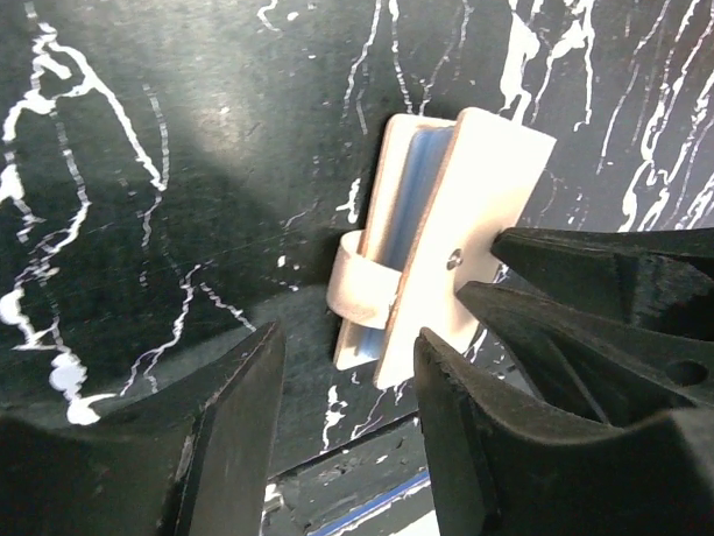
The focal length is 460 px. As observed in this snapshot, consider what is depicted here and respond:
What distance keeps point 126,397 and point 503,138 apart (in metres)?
0.15

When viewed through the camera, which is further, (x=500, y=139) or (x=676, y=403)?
(x=500, y=139)

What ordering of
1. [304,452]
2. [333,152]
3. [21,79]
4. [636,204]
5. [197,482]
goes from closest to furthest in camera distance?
1. [197,482]
2. [21,79]
3. [333,152]
4. [304,452]
5. [636,204]

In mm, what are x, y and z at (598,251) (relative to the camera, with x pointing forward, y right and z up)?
(165, 87, 6)

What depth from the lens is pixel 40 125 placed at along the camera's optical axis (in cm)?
9.8

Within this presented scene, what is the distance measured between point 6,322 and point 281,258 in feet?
0.25

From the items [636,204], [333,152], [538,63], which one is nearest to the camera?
[333,152]

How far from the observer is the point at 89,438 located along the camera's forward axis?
0.139 ft

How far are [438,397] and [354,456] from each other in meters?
0.16

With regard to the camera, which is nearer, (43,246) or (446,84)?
(43,246)

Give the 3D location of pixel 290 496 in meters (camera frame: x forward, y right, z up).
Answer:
(0.226, -0.033, -0.115)

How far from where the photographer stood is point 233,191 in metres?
0.13

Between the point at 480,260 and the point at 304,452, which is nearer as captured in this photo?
the point at 480,260

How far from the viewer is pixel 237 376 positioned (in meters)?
0.10

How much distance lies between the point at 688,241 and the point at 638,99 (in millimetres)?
119

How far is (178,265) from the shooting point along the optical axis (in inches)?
5.19

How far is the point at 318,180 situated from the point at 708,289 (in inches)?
5.20

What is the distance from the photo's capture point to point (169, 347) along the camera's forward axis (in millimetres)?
143

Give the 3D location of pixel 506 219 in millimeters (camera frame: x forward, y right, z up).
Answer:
(187, 61, 20)

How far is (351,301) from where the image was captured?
157 millimetres

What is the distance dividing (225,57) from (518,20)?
0.11m

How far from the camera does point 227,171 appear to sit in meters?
0.13

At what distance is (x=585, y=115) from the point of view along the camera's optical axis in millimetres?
213
